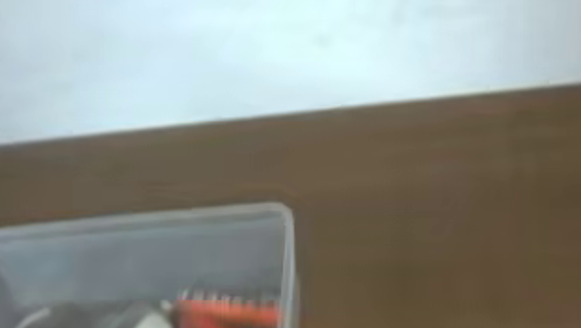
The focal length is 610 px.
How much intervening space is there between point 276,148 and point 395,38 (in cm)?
19.1

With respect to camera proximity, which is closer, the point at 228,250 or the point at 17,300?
the point at 228,250

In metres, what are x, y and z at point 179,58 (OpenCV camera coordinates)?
(-0.135, -0.129, 0.744)

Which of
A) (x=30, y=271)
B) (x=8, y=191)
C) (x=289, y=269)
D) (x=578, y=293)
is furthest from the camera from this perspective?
(x=8, y=191)

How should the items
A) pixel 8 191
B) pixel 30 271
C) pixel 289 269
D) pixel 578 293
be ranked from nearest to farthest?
pixel 289 269 < pixel 578 293 < pixel 30 271 < pixel 8 191

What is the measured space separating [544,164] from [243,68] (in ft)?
1.199

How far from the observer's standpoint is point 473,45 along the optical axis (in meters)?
0.693

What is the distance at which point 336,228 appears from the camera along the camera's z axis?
0.612 metres

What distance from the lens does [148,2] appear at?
699 millimetres

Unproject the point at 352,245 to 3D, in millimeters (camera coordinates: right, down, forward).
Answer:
(61, 79, 593)

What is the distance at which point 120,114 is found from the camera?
81.0 centimetres

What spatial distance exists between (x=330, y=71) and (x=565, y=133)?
0.276 m

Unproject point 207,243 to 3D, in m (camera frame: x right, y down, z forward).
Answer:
(-0.072, 0.069, 0.535)

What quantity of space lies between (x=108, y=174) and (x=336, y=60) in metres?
0.313

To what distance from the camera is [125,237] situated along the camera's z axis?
0.541 meters

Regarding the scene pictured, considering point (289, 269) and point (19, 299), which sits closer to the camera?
point (289, 269)

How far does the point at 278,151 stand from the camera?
28.58 inches

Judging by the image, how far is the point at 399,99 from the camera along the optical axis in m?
0.752

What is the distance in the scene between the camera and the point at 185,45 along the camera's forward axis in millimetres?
731

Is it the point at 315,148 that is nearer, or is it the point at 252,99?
the point at 315,148

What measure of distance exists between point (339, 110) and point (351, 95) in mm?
23

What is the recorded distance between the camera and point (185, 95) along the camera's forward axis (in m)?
0.781

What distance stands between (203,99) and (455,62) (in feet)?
1.039
